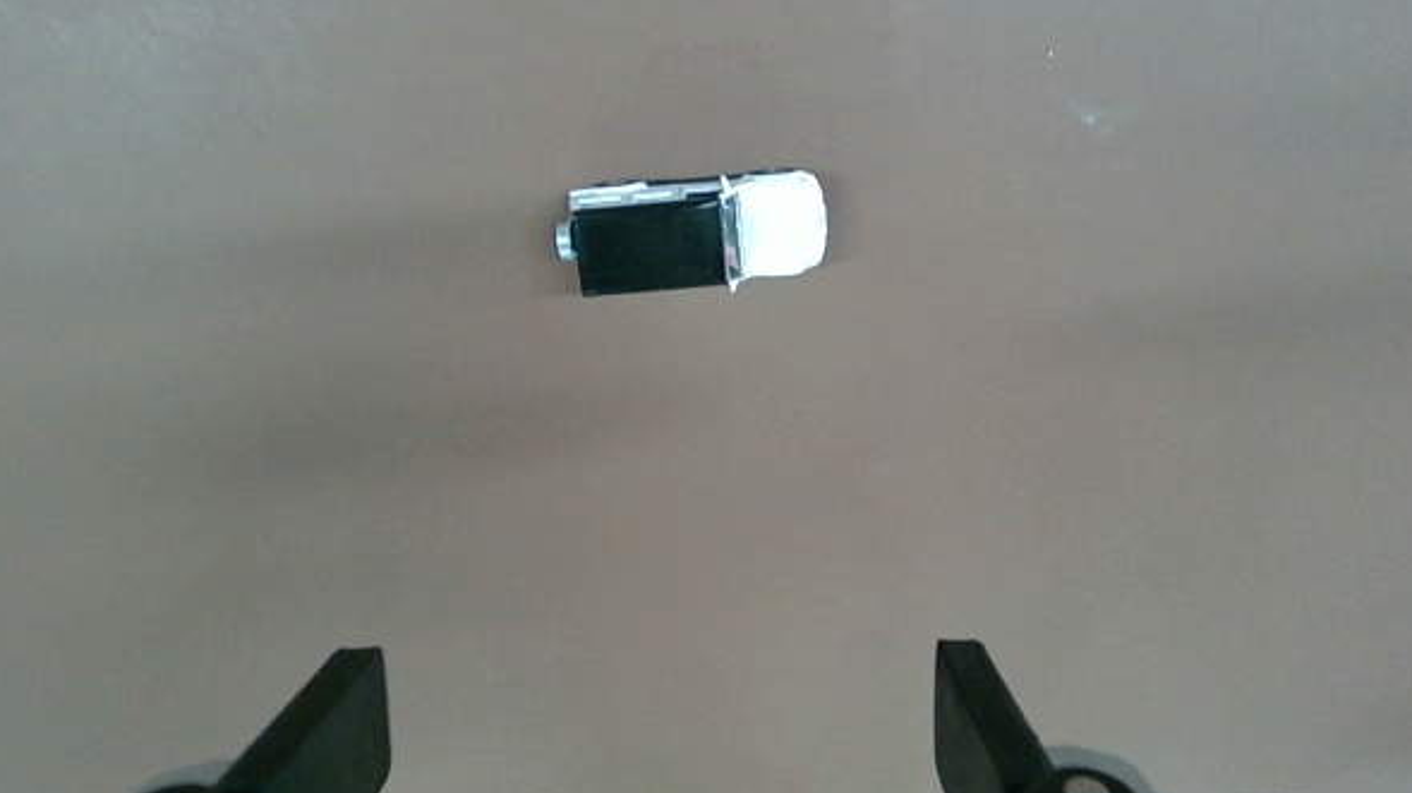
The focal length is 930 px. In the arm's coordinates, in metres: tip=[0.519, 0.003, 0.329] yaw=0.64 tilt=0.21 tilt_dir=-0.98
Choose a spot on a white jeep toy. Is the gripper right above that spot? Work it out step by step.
White jeep toy: pixel (686, 238)
Spot straight below the gripper: (707, 264)
Error right in the picture ≈ -0.009 m
Error up in the picture ≈ 0.013 m
Picture right, in the arm's axes = (cos(yaw), sin(yaw)) = (cos(0.64), sin(0.64)) = (0.802, 0.597)
Picture up, in the arm's axes = (-sin(yaw), cos(yaw)) = (-0.597, 0.802)
Move = error right * picture right + error up * picture up = -0.009 * (0.802, 0.597) + 0.013 * (-0.597, 0.802) = (-0.015, 0.005) m
Target = tip + move = (0.519, 0.003) + (-0.015, 0.005) = (0.504, 0.008) m
Length of the move = sqrt((-0.015)^2 + 0.005^2) = 0.016 m
Lined up (within 0.02 m)? 0.016 < 0.02, so yes
